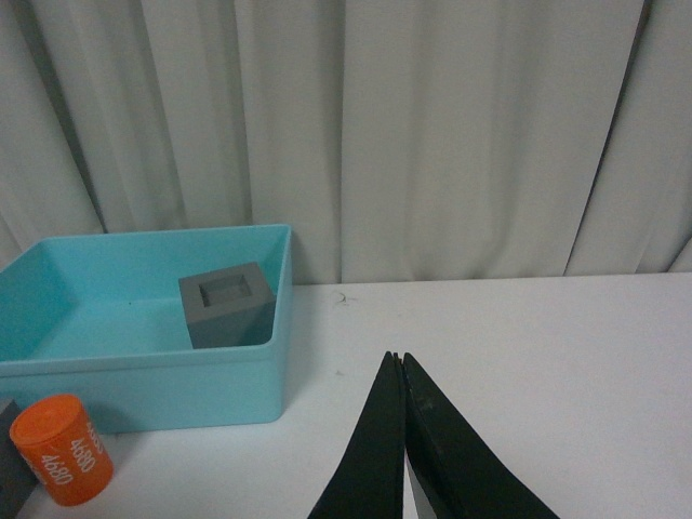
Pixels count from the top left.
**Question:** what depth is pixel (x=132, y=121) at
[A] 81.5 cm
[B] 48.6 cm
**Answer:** B

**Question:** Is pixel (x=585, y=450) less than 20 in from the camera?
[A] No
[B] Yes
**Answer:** B

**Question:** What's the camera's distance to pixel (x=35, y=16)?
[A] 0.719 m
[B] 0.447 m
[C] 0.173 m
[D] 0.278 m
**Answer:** B

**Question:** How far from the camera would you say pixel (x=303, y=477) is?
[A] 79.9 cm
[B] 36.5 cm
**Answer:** B

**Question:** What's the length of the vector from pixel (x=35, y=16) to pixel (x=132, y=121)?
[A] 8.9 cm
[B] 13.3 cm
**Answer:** B

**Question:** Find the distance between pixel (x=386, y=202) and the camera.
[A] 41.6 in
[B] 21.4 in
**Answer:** B

